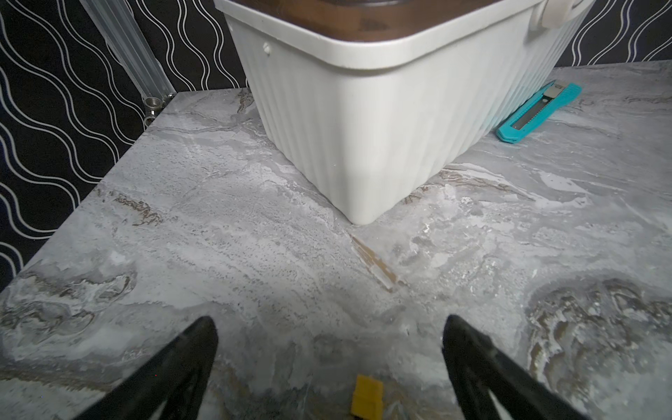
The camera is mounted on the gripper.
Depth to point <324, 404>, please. Around 12.6 cm.
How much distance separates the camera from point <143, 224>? Approximately 21.4 cm.
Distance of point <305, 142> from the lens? 17.9 cm, roughly.
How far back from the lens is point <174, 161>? That's 27.1 cm.
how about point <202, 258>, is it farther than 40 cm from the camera no
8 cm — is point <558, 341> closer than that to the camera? no
